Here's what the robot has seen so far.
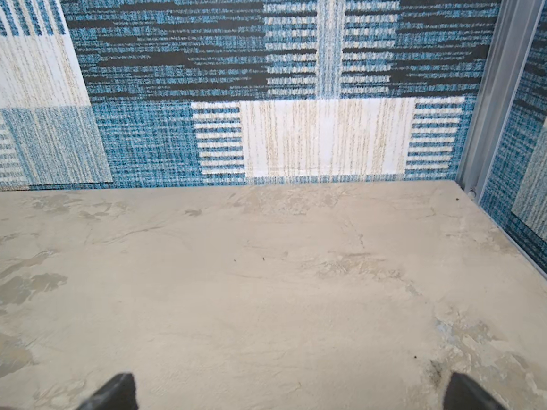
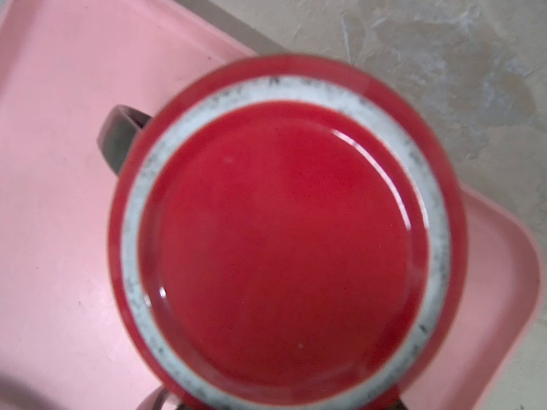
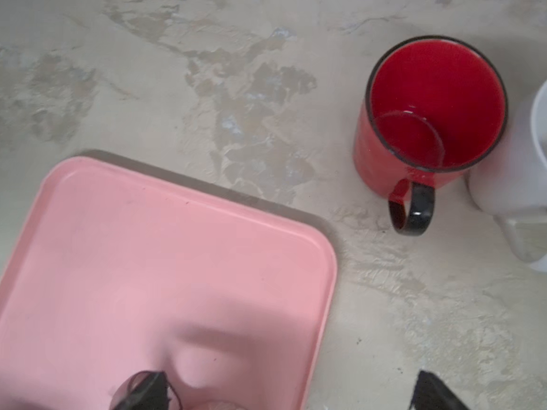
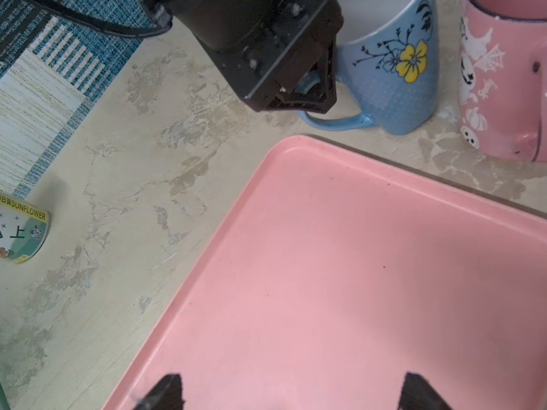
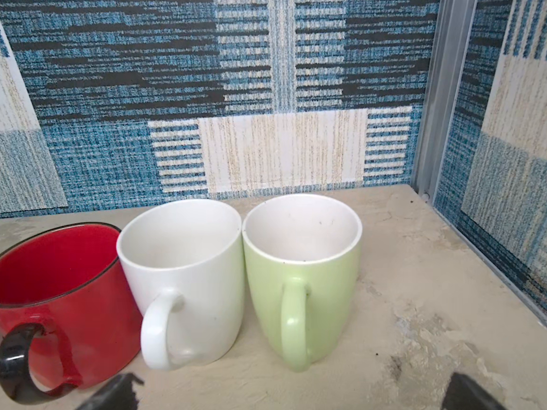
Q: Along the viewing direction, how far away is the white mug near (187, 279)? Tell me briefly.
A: That's 0.190 m.
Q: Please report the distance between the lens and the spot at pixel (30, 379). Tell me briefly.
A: Estimated at 0.176 m.
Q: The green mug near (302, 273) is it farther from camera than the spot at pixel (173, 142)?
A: no
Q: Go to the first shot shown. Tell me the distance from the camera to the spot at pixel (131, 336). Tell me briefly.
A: Roughly 0.265 m.
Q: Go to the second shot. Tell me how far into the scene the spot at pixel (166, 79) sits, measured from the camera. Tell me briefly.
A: Approximately 0.155 m.
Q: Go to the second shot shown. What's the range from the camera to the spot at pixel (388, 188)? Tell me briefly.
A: Somewhere near 0.061 m.
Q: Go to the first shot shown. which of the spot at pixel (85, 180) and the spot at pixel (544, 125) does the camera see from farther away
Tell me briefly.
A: The spot at pixel (85, 180).
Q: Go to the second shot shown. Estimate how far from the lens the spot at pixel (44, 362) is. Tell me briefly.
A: Around 0.169 m.
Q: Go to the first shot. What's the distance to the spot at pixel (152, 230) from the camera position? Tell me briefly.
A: Close to 0.387 m.
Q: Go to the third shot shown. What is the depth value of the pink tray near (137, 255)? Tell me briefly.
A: Around 0.282 m.
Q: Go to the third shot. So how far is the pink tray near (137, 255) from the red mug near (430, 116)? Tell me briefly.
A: It comes to 0.276 m.
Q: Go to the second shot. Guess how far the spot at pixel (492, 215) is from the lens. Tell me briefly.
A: 0.139 m, roughly.
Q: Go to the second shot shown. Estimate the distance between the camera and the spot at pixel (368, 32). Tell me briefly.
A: It's about 0.149 m away.
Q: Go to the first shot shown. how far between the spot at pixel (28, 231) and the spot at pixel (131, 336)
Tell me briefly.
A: Straight line: 0.233 m.
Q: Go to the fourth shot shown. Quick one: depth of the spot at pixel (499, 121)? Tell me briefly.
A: Its depth is about 0.203 m.
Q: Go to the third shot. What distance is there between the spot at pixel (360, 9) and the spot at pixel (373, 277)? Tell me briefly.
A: 0.245 m or so.
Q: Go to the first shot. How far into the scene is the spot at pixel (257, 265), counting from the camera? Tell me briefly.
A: I'd say 0.329 m.
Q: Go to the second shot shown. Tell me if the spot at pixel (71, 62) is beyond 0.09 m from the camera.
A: yes
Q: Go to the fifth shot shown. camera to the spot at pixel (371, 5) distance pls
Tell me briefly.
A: That's 0.422 m.
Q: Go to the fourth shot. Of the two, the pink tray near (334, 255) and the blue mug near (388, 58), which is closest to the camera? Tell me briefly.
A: The blue mug is closest.
